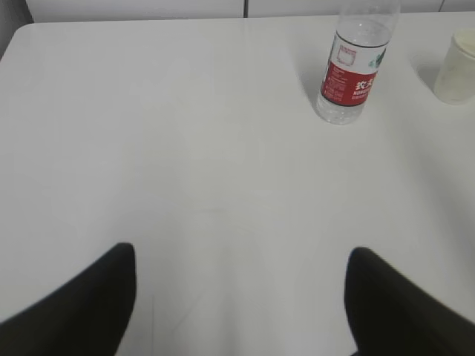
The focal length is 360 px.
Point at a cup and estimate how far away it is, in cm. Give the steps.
Position in the image: (456, 67)
Endpoints: (453, 35), (453, 104)
Apparent size = 104 - 35 = 69 px
Physical size: about 9.5 cm
Distance from the camera = focal length * physical size / apparent size = 360 * 9.5 / 69 = 49.6 cm
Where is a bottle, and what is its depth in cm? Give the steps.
Position in the image: (353, 70)
Endpoints: (330, 50), (379, 65)
Apparent size = sqrt((379 - 330)^2 + (65 - 50)^2) = 51 px
Physical size: about 5.8 cm
Distance from the camera = focal length * physical size / apparent size = 360 * 5.8 / 51 = 40.9 cm
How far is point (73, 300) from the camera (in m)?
0.084
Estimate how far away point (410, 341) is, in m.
0.080
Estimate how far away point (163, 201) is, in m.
0.403
